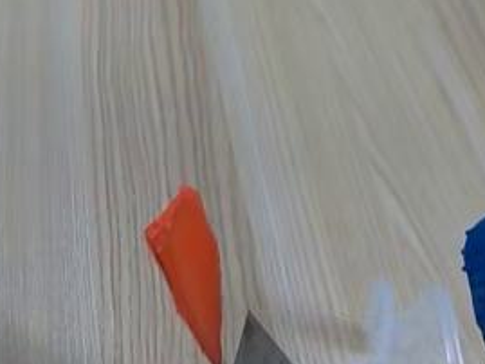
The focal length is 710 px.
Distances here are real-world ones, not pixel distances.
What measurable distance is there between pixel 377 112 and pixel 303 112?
1.79 inches

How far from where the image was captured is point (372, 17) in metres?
0.49

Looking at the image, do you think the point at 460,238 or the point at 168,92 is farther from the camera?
the point at 168,92

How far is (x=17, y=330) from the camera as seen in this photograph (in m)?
0.33

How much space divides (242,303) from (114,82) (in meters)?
0.17

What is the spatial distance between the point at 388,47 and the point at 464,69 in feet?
0.17

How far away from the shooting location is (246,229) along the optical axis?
37.4cm

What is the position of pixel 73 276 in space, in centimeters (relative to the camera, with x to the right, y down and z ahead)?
(-8.5, 4.8, 35.2)

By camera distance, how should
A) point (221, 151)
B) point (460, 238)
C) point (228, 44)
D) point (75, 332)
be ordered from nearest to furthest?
point (75, 332), point (460, 238), point (221, 151), point (228, 44)

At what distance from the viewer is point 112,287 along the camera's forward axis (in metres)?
0.35

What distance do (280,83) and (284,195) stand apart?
0.09 meters

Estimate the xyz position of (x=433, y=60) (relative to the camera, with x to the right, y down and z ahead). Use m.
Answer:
(0.125, -0.079, 0.465)

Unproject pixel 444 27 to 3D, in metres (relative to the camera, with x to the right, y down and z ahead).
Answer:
(0.138, -0.105, 0.486)

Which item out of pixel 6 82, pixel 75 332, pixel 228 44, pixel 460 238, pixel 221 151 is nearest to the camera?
pixel 75 332

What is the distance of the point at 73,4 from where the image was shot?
0.48 meters

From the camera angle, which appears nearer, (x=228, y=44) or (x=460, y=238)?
(x=460, y=238)

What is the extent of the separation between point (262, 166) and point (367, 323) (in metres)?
0.11

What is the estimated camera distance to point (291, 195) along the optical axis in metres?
0.39

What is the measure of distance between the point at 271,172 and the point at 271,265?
62 millimetres

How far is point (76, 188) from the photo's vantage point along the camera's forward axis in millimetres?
386

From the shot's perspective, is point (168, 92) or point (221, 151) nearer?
point (221, 151)

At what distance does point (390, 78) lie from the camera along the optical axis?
1.483ft

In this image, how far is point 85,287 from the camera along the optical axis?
348mm
